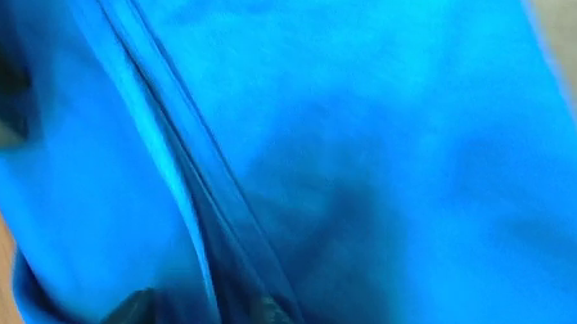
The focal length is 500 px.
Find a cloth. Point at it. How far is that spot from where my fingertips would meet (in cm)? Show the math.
Where the fingertips would meet: at (202, 305), depth: about 14.8 cm
Cloth: at (309, 109), depth: about 12.9 cm
Forward = object depth - fingertip depth = 12.9 - 14.8 = -1.9 cm
Right of the fingertips: about 2.8 cm
Down from the fingertips: about -5.3 cm
Total distance = sqrt(forward^2 + right^2 + down^2) = sqrt((-1.9)^2 + 2.8^2 + (-5.3)^2) = 6.3 cm
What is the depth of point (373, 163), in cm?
12.7
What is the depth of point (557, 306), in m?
0.120
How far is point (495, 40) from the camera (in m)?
0.111
